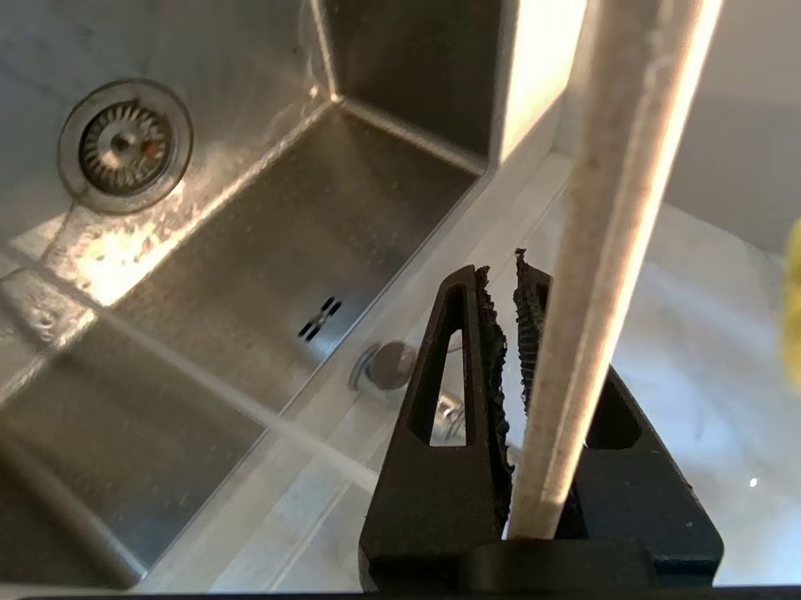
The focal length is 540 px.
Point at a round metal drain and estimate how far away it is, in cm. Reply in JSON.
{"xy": [128, 132], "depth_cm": 43.3}
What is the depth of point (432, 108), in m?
0.568
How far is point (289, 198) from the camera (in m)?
0.561
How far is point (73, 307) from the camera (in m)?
0.460
